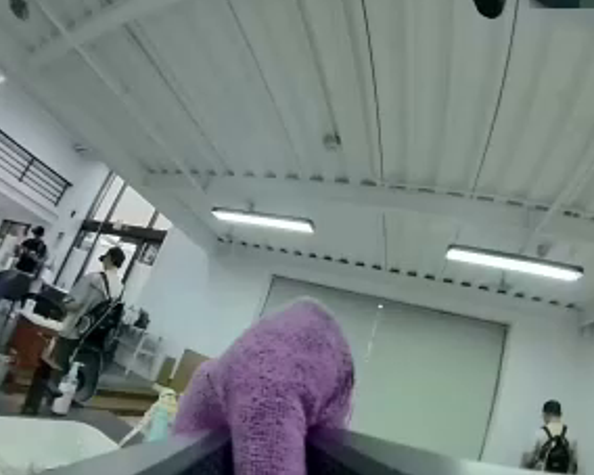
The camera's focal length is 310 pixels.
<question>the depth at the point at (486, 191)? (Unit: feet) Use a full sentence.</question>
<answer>The distance from the camera to the point at (486, 191) comes out to 7.9 feet.</answer>
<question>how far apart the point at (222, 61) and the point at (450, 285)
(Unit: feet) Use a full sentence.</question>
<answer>A straight line from the point at (222, 61) to the point at (450, 285) would be 12.7 feet long.</answer>
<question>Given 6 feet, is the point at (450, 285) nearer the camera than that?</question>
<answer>no</answer>
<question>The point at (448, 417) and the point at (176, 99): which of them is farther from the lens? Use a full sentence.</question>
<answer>Of the pair the point at (448, 417) and the point at (176, 99), the one farther out is the point at (448, 417).</answer>
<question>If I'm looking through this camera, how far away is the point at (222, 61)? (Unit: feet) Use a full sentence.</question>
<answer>The distance from the camera to the point at (222, 61) comes out to 6.6 feet.</answer>
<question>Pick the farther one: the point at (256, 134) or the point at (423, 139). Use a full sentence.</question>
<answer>For the point at (256, 134) versus the point at (423, 139), the deeper object is the point at (256, 134).</answer>
